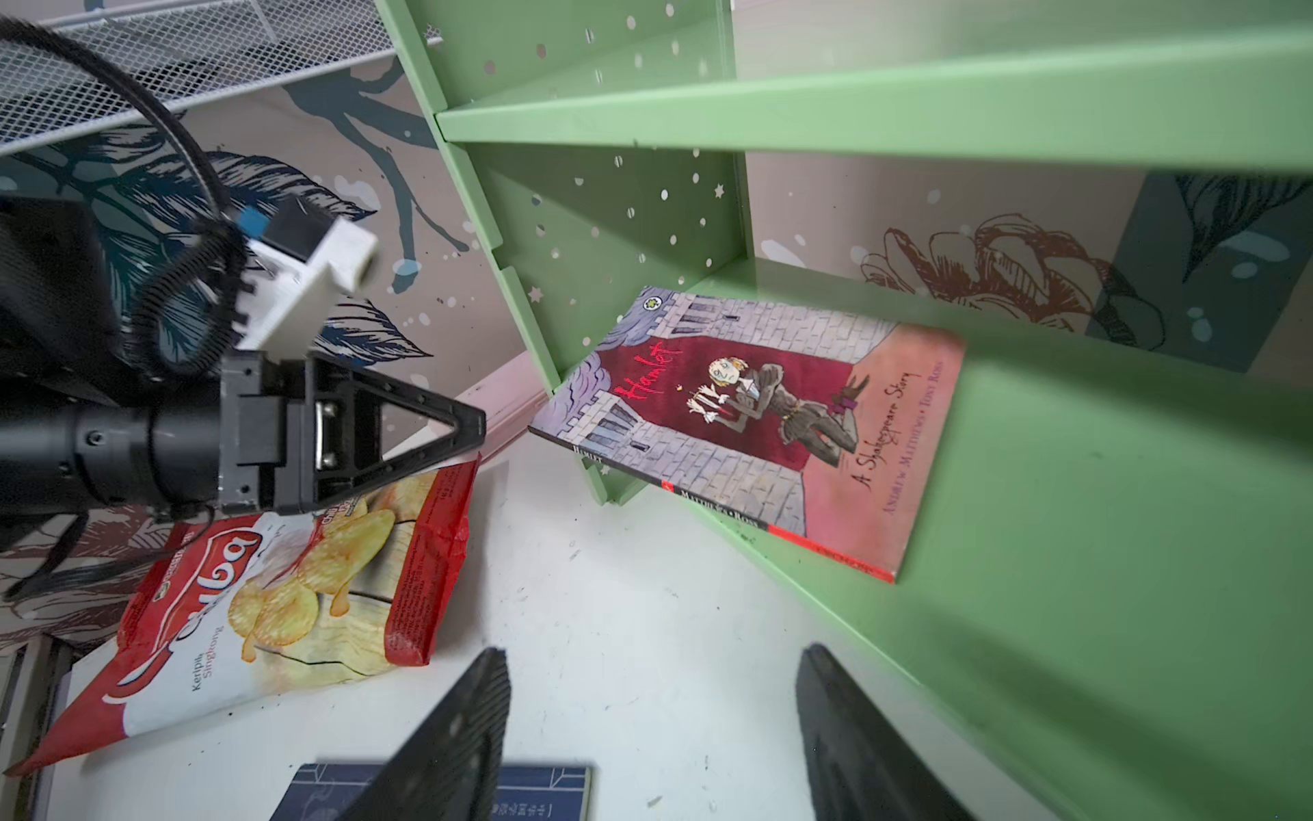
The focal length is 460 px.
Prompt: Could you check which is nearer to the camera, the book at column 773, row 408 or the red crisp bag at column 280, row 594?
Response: The book.

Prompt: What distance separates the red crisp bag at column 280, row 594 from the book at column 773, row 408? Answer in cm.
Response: ~35.4 centimeters.

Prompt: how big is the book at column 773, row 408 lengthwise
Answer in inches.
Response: ~7.7 inches.

